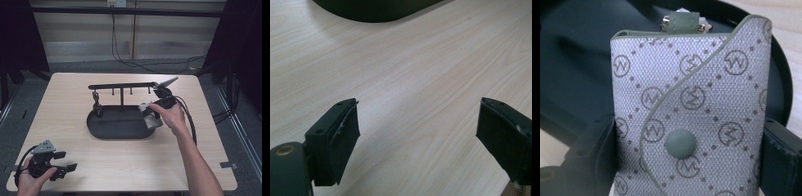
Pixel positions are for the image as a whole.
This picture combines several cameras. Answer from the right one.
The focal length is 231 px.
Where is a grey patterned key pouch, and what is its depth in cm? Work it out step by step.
Location: (691, 149)
Edges: (618, 128), (762, 128)
Size in the image = 762 − 618 = 144 px
Real size ≈ 5.1 cm
Distance from the camera = focal length × real size ÷ size in the image = 231 × 5.1 ÷ 144 = 8.2 cm
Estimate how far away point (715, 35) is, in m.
0.075
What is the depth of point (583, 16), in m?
0.244
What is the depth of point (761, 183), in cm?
8.5
